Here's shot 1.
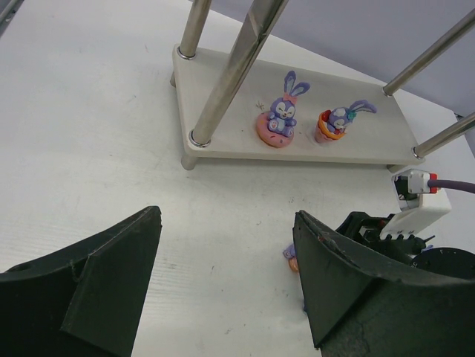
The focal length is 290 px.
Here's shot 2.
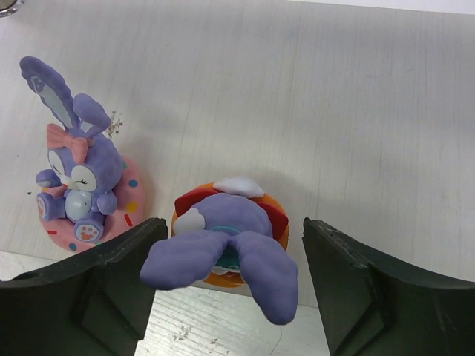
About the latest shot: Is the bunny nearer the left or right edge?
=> left
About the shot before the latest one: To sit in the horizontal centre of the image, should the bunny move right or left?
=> left
